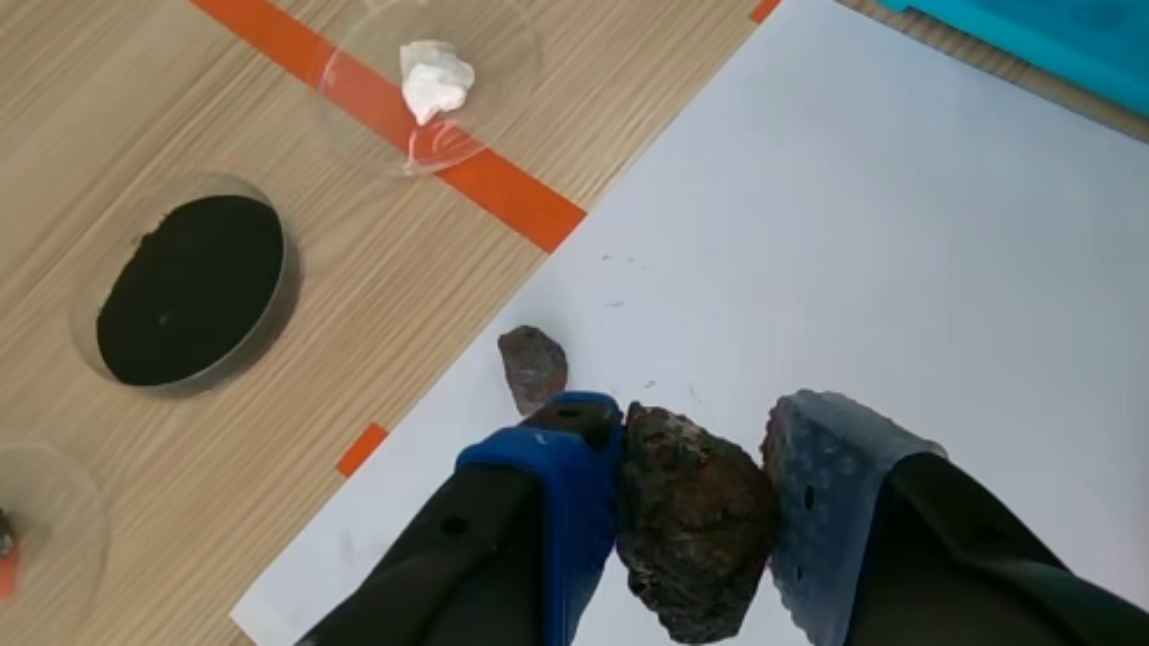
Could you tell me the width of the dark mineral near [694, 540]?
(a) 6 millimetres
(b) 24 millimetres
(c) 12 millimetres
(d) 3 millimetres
(b)
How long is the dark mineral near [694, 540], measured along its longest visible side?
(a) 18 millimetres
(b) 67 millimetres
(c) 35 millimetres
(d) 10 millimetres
(c)
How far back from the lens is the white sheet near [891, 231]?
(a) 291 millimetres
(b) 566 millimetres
(a)
